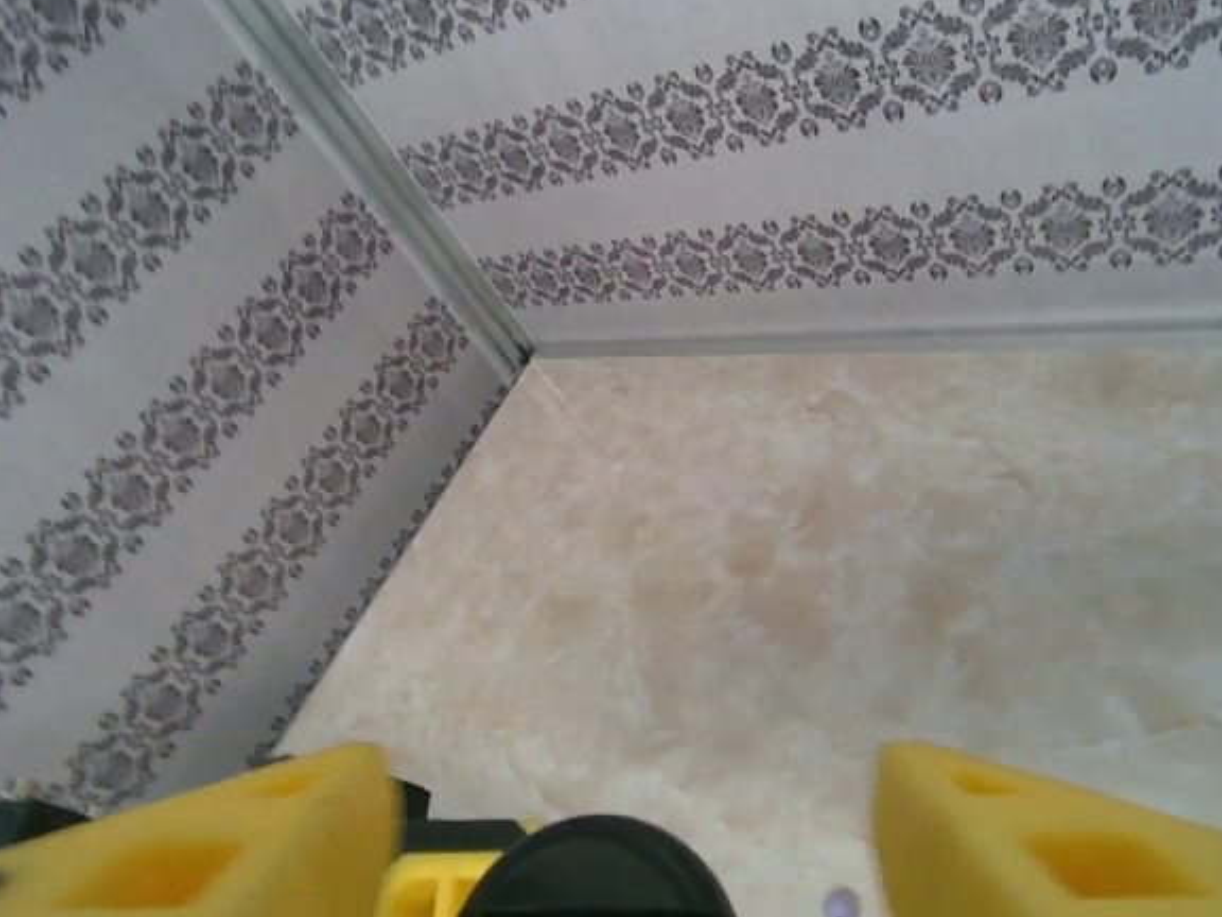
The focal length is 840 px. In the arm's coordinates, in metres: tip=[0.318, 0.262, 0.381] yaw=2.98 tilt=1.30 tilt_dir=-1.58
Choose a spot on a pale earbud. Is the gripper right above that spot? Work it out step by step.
Pale earbud: pixel (841, 915)
Going straight down, the gripper lands: below the image
Gap right in the image ≈ -0.072 m
Gap up in the image ≈ 0.101 m
Image right, in the arm's axes = (cos(yaw), sin(yaw)) = (cos(2.98), sin(2.98)) = (-0.987, 0.161)
Image up, in the arm's axes = (-sin(yaw), cos(yaw)) = (-0.161, -0.987)
Move = gap right × image right + gap up × image up = -0.072 × (-0.987, 0.161) + 0.101 × (-0.161, -0.987) = (0.055, -0.111) m
Target = tip + move = (0.318, 0.262) + (0.055, -0.111) = (0.373, 0.151) m
Length of the move = √(0.055² + (-0.111)²) = 0.124 m
Lined up (within 0.02 m)? 0.124 ≥ 0.02, so no
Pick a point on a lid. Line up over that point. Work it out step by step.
Lid: pixel (601, 888)
Going straight down, the gripper lands: below the image
Gap right in the image ≈ -0.026 m
Gap up in the image ≈ 0.005 m
Image right, in the arm's axes = (cos(yaw), sin(yaw)) = (cos(2.98), sin(2.98)) = (-0.987, 0.161)
Image up, in the arm's axes = (-sin(yaw), cos(yaw)) = (-0.161, -0.987)
Move = gap right × image right + gap up × image up = -0.026 × (-0.987, 0.161) + 0.005 × (-0.161, -0.987) = (0.025, -0.009) m
Target = tip + move = (0.318, 0.262) + (0.025, -0.009) = (0.343, 0.253) m
Length of the move = √(0.025² + (-0.009)²) = 0.027 m
Lined up to begin with (within 0.02 m)? 0.027 ≥ 0.02, so no
